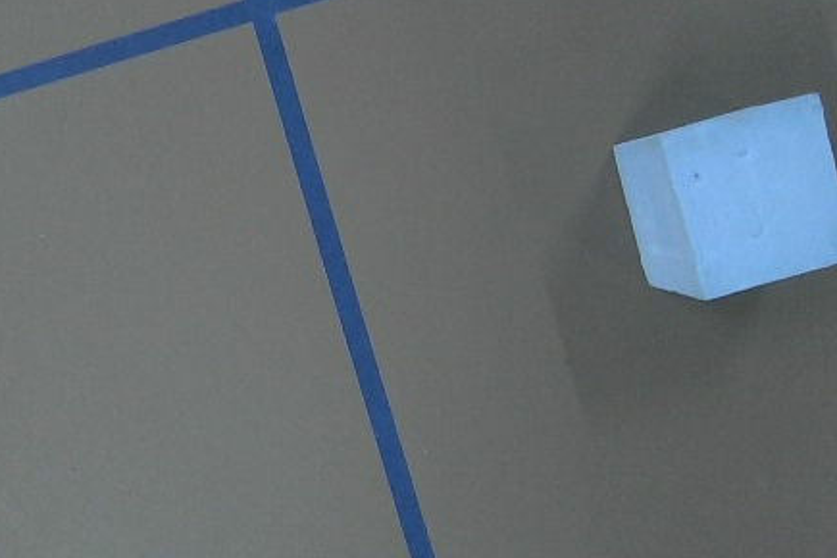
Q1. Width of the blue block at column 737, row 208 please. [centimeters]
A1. ~7.9 cm

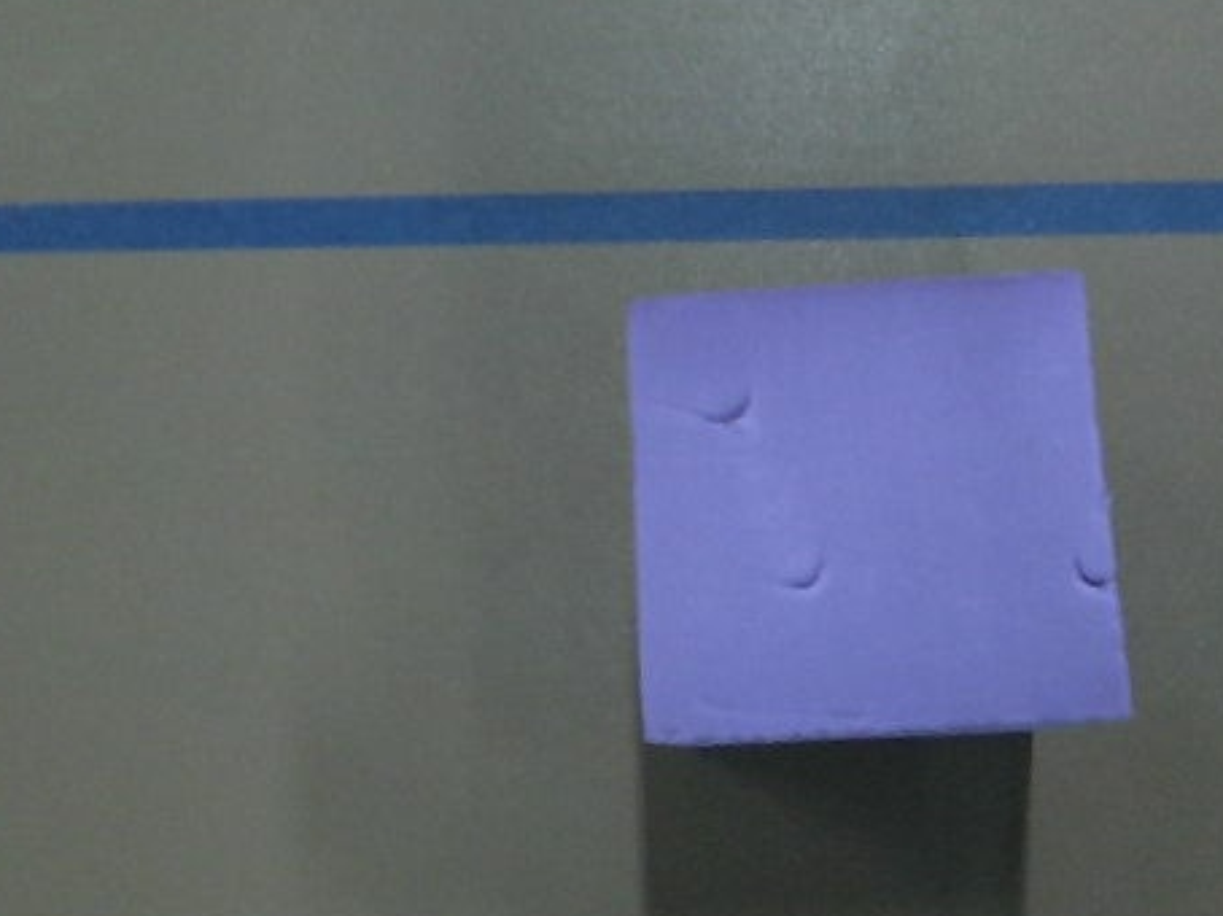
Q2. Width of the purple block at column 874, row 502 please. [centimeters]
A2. ~6.0 cm

